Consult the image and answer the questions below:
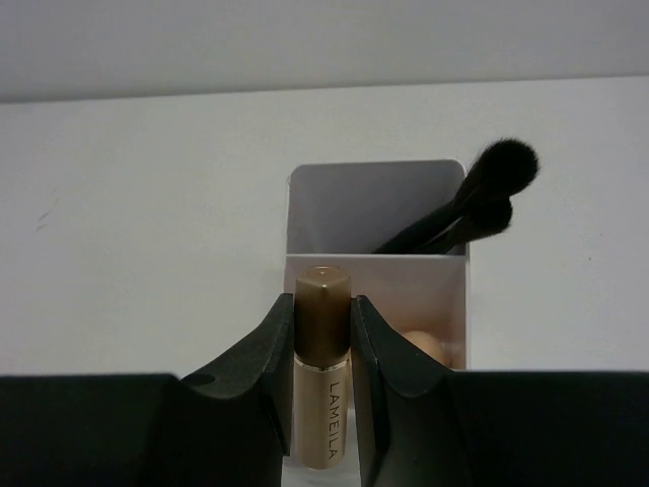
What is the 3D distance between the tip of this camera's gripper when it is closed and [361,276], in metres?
0.077

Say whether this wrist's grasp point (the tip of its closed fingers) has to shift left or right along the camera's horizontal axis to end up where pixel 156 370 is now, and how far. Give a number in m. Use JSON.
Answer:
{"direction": "left", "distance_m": 0.134}

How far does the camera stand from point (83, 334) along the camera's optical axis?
1.116ft

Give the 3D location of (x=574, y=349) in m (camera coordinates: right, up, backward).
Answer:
(0.165, -0.069, -0.269)

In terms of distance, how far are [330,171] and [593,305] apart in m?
0.217

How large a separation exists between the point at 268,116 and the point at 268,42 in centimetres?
8.5

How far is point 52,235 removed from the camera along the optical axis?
1.376ft

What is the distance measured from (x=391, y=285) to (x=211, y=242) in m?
0.213

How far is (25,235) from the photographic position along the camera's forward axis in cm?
42.6

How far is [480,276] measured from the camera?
1.027 feet

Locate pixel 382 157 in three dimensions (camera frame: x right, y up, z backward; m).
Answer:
(0.052, 0.092, -0.406)

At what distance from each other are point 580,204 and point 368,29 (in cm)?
28.5

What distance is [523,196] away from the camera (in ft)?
1.149

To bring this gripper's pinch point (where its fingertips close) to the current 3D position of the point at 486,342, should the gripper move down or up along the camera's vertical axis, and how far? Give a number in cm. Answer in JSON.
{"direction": "down", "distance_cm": 4.5}

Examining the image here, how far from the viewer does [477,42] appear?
427mm

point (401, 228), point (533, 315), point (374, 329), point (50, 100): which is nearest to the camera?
point (374, 329)

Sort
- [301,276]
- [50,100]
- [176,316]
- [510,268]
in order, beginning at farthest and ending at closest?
[50,100]
[176,316]
[510,268]
[301,276]

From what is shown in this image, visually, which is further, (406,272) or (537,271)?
(537,271)

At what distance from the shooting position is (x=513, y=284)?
30.4cm

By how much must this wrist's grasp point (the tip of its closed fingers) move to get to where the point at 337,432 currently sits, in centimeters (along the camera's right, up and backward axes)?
(0.5, -4.8, -0.2)

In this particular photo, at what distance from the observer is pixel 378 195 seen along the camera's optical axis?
0.231 m

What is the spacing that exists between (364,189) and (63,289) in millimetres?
317

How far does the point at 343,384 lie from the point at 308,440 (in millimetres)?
26

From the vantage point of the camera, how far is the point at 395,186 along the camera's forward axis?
0.225 metres

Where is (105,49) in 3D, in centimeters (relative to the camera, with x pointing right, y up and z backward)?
(-29.5, 26.0, -51.4)

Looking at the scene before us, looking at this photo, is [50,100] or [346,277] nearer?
[346,277]

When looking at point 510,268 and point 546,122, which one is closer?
point 510,268
